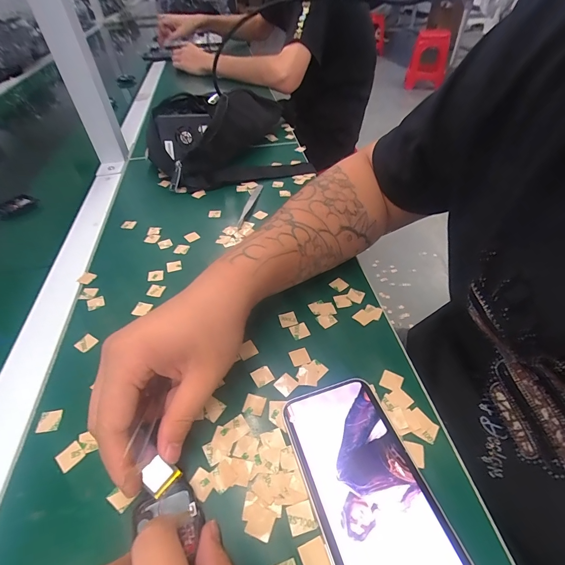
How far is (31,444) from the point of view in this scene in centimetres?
23.1

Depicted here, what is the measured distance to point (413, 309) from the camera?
1.280 metres

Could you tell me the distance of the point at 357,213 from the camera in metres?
0.318

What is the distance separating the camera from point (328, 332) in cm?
29.5

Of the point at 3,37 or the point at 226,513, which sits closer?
the point at 226,513

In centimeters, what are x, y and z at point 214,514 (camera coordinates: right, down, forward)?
(-4.2, 14.3, 20.0)

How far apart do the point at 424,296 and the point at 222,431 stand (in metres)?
1.245

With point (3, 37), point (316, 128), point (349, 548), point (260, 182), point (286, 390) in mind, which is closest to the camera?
point (349, 548)

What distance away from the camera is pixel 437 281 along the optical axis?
4.470 feet

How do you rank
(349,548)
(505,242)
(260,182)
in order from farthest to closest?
(260,182)
(505,242)
(349,548)

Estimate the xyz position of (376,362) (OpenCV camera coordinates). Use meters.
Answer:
(0.079, 0.067, 0.271)

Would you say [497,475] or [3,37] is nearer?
[497,475]

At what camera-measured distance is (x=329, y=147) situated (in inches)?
46.44

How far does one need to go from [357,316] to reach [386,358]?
49 millimetres

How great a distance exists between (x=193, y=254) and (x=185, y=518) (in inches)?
10.24

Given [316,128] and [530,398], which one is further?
[316,128]

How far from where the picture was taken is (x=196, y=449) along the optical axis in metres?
0.226

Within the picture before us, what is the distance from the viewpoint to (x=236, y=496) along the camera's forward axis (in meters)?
0.206

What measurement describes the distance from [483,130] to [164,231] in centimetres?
35.1

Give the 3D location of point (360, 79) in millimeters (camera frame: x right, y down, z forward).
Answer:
(260, -676, 1083)

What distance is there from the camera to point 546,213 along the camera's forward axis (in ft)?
0.590

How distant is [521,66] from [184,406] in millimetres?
294

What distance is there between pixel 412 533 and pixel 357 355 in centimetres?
12.4
